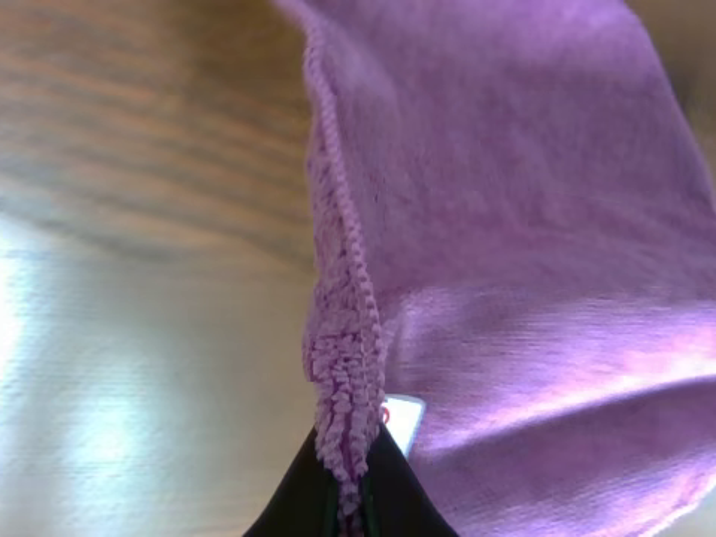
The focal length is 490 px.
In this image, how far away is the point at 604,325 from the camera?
0.865 ft

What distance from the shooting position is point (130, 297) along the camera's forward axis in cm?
20.8

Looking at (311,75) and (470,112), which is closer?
(311,75)

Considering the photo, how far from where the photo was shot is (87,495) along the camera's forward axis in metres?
0.23

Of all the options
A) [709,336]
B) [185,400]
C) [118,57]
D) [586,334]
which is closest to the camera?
[118,57]

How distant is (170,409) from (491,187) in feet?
0.65

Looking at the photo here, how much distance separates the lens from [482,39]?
0.775 ft

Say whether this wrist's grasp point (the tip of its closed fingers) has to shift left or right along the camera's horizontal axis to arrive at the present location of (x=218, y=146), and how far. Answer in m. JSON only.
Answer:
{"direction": "left", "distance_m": 0.054}

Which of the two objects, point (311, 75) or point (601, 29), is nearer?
point (311, 75)

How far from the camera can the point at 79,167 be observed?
18.1cm

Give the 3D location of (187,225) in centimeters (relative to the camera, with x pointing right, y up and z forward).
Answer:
(-7.4, 1.8, 20.7)

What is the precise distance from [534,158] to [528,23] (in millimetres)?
69

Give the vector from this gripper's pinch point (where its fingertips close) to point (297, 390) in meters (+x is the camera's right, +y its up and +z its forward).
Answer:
(-0.029, -0.033, 0.172)

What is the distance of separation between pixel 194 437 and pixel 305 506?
0.696 feet

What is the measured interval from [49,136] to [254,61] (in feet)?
0.27

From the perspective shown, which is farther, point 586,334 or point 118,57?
point 586,334

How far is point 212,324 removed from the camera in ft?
0.75

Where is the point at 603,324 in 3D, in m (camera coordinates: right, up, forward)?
(0.131, -0.030, 0.263)

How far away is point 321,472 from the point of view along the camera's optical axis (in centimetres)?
7.0

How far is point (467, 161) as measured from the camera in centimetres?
24.9

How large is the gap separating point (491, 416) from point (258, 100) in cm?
19.8

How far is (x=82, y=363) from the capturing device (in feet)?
0.69

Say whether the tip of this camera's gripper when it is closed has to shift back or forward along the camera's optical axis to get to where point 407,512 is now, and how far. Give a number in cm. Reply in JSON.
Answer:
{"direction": "back", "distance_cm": 3.5}

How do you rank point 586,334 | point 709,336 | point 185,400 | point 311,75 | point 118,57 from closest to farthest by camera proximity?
point 118,57 → point 311,75 → point 185,400 → point 586,334 → point 709,336

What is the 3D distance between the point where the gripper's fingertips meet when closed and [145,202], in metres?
0.14

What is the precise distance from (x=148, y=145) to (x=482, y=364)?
0.604 feet

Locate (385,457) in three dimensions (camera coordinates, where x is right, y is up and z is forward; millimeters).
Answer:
(4, -28, 72)
